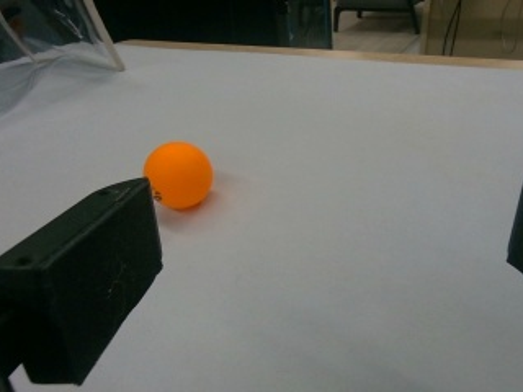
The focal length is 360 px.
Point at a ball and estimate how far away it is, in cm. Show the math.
Pixel: (178, 175)
Edge pixels: (167, 144), (194, 208)
Apparent span = sqrt((194 - 167)^2 + (208 - 144)^2) = 69 px
Physical span ≈ 4.1 cm
Distance = focal length * physical span / apparent span = 360 * 4.1 / 69 = 21.4 cm
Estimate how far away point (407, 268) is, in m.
0.167
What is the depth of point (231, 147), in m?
0.278
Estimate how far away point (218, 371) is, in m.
0.135
